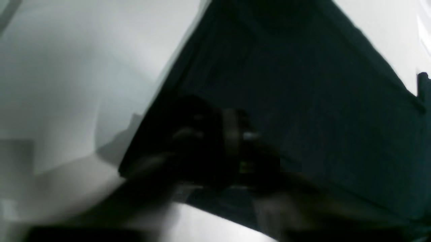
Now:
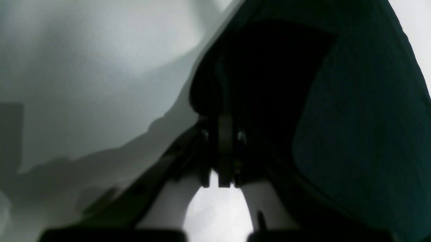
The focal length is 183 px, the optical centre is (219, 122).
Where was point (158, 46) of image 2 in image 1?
[112, 113]
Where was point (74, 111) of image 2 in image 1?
[59, 175]
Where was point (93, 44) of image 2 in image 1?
[64, 126]
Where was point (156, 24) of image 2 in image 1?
[108, 97]
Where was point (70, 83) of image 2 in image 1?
[53, 157]
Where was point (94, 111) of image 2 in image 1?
[73, 172]
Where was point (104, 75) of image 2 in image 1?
[76, 145]
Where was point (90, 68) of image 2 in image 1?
[65, 143]
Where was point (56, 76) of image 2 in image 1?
[43, 154]
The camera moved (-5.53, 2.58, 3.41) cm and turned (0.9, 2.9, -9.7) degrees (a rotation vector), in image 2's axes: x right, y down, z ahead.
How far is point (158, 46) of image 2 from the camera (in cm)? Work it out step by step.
Same point in image 1: (112, 113)
Lens distortion: small
Without the rotation = (112, 113) rotated by (-0.9, -2.9, 9.7) degrees = (102, 96)
Disparity in x = 102 - 158 = -56 px
Pixels from centre = 102 - 219 = -117 px
Depth = (focal length · move right - pixels from centre · move ahead) / disparity = (183 · (-5.53) - (-117) · 3.41) / (-56) = (-1011.99 - (-398.97)) / (-56) = -613.02 / (-56) = 10.9 cm
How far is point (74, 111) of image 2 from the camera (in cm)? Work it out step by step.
Same point in image 1: (59, 175)
Lens distortion: small
Without the rotation = (59, 175) rotated by (-0.9, -2.9, 9.7) degrees = (34, 151)
Disparity in x = 34 - 74 = -40 px
Pixels from centre = 34 - 219 = -185 px
Depth = (focal length · move right - pixels from centre · move ahead) / disparity = (183 · (-5.53) - (-185) · 3.41) / (-40) = (-1011.99 - (-630.85)) / (-40) = -381.14 / (-40) = 9.5 cm
